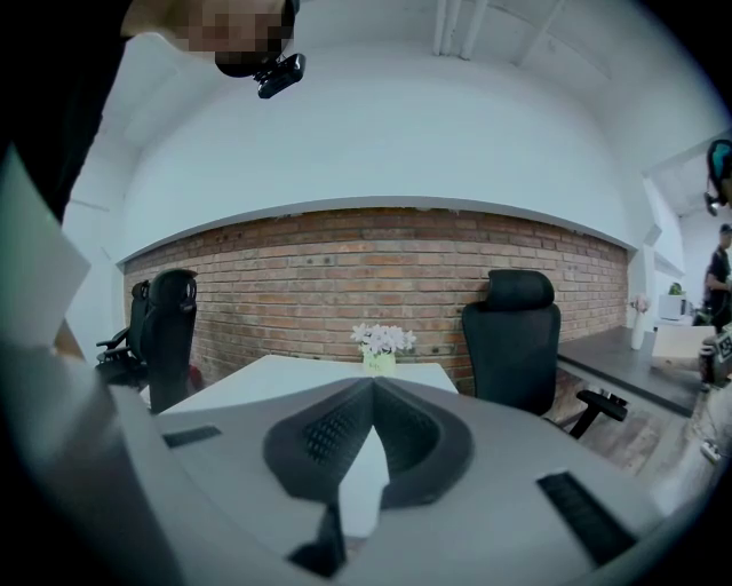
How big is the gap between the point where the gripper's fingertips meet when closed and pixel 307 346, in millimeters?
783

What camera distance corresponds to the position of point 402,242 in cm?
75.8

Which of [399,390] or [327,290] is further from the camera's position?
[327,290]

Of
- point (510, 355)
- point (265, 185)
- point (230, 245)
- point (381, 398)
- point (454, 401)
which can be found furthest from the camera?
point (230, 245)

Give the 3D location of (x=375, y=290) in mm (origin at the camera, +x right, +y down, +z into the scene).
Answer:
(18, -7, 769)

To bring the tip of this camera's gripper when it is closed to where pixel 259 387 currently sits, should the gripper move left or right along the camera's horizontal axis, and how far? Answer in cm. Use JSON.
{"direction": "left", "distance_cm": 37.5}

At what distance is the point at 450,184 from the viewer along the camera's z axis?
1.978 feet

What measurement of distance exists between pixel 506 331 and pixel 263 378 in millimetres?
980

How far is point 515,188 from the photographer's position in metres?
0.581

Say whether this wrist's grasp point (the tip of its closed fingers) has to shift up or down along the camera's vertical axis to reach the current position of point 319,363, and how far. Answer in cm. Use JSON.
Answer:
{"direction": "down", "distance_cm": 26.3}

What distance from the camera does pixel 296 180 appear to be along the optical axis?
641 mm

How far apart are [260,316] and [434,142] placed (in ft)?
3.898

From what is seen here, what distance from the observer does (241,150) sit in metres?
0.657

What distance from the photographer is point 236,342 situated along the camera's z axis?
0.824m

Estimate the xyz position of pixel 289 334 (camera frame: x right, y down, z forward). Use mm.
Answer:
(-406, 214, 799)

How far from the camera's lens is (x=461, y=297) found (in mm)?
743

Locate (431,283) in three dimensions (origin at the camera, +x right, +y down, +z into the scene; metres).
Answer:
(0.270, -0.038, 0.752)

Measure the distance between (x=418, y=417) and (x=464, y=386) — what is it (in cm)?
91.5

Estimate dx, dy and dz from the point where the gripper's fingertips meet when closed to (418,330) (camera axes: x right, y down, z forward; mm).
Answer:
(217, 122, 652)

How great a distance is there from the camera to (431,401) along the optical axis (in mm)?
73

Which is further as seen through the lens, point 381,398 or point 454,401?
point 381,398

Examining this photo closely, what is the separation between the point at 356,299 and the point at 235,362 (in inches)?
32.99

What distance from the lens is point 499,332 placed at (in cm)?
61.3

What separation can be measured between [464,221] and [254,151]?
1.136m

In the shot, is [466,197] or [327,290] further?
[327,290]

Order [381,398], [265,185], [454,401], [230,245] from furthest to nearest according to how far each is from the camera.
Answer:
[230,245] > [265,185] > [381,398] > [454,401]

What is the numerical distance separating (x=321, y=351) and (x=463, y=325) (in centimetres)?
64.9
